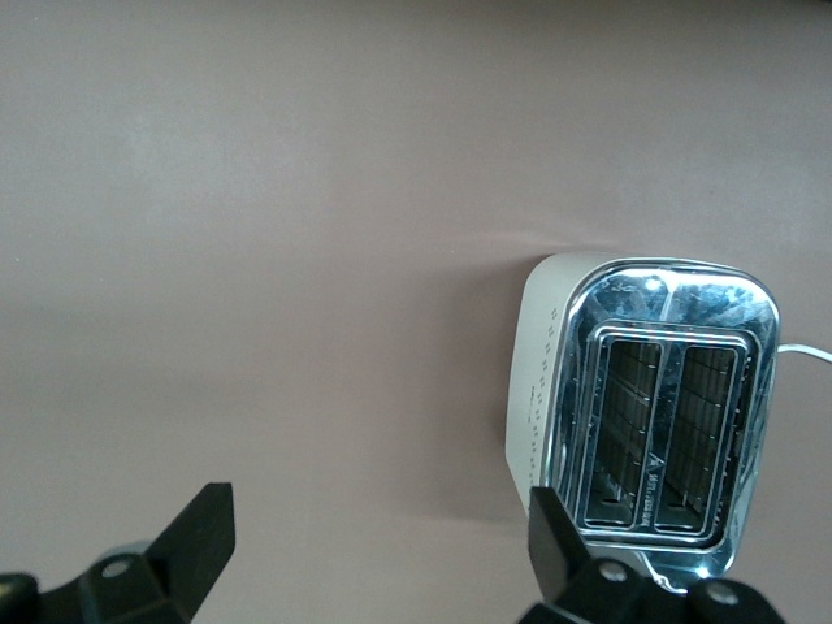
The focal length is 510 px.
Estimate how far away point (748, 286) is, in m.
0.34
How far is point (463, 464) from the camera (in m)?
0.55
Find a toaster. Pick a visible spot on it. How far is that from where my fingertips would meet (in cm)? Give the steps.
Where the fingertips would meet: pixel (386, 497), depth: about 16.4 cm
Toaster: pixel (642, 363), depth: about 35.3 cm
Ahead = object depth - fingertip depth = 35.3 - 16.4 = 18.9 cm
Right of the fingertips: about 16.8 cm
Down from the fingertips: about -2.5 cm
Straight-line distance = sqrt(ahead^2 + right^2 + down^2) = sqrt(18.9^2 + 16.8^2 + (-2.5)^2) = 25.4 cm
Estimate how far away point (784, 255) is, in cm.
51.1
